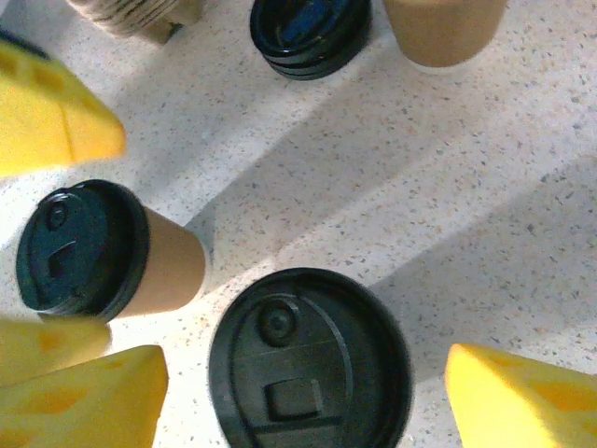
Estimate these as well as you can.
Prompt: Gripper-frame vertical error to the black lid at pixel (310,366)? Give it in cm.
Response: down by 3.5 centimeters

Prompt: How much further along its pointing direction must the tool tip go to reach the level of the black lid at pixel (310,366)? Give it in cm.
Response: 3.2 centimeters

